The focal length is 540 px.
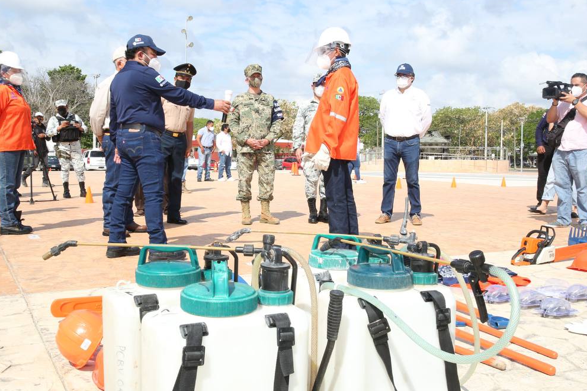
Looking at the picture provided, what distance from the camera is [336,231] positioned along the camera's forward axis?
4411 millimetres

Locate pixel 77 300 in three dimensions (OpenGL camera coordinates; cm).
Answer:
(-116, -56, -283)

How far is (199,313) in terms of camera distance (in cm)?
155

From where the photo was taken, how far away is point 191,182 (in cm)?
1835

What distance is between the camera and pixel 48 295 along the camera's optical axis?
3734 mm

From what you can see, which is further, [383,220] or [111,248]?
[383,220]

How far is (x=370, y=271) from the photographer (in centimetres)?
186

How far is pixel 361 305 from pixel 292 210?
7916 millimetres

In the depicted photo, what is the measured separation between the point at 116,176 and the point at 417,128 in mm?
4224

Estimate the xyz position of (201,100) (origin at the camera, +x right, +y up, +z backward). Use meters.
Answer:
(-0.86, 0.89, -5.00)

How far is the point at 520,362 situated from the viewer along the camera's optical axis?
9.33 feet

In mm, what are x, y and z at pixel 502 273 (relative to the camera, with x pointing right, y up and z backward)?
(646, -244, -1693)

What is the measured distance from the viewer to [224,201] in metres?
11.0

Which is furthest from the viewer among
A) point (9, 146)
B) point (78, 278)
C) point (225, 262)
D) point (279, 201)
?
point (279, 201)

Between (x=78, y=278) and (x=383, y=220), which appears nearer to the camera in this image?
(x=78, y=278)

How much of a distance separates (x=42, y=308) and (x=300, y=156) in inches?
205

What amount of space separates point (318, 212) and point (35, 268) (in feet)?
15.6

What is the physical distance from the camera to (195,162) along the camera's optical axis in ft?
133

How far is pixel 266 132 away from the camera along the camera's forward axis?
742 centimetres

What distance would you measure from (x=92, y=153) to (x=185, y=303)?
34180 millimetres

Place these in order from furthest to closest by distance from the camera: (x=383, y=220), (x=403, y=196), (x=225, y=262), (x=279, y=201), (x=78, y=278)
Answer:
(x=403, y=196) → (x=279, y=201) → (x=383, y=220) → (x=78, y=278) → (x=225, y=262)

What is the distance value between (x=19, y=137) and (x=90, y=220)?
1799 mm
